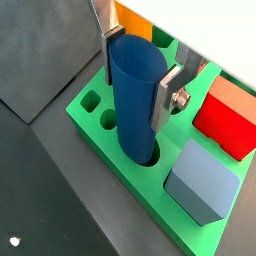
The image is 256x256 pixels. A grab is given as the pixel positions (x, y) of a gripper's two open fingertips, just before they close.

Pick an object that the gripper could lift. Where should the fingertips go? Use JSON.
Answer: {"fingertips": [[178, 138], [217, 248]]}

